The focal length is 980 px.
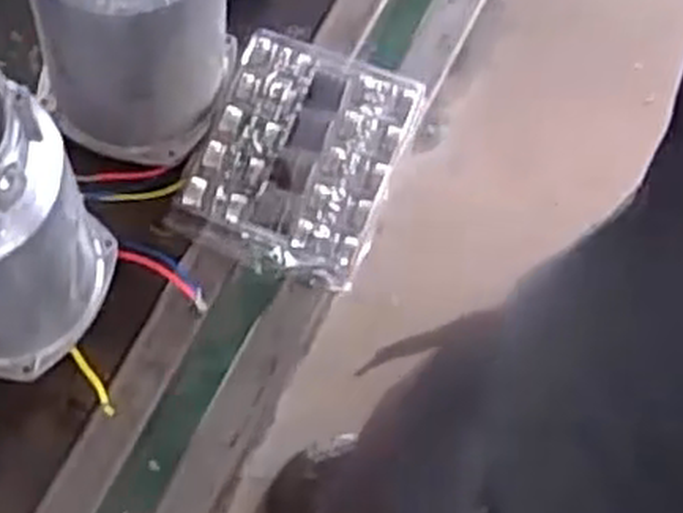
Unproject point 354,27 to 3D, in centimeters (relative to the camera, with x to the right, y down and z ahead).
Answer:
(0.7, -17.5, 77.5)

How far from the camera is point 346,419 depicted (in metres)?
1.437

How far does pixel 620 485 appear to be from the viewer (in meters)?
0.337

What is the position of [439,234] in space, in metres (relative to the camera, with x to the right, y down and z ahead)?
(0.157, -0.036, 1.688)

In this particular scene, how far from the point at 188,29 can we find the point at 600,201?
1.240m

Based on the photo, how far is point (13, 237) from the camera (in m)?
0.488

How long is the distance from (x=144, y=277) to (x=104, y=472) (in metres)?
0.134

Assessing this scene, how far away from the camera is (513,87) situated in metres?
1.755

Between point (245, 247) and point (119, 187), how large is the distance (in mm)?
99

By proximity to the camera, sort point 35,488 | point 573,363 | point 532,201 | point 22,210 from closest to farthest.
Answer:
point 573,363, point 22,210, point 35,488, point 532,201

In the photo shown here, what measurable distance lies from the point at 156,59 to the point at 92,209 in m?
0.123

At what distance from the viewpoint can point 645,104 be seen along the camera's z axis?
176.9 cm

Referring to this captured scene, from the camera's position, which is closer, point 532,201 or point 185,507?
point 185,507

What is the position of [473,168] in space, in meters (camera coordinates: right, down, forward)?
(0.215, -0.147, 1.717)

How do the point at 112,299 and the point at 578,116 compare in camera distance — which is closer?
the point at 112,299

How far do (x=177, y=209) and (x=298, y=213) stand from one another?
8.5 cm

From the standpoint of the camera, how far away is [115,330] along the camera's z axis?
2.116ft

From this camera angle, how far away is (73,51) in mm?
610

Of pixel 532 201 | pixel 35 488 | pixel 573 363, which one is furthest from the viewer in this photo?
pixel 532 201

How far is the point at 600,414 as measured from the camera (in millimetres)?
345

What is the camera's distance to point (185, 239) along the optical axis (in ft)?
2.240

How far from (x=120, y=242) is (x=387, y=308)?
86.8 centimetres

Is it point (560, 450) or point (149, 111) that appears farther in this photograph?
point (149, 111)
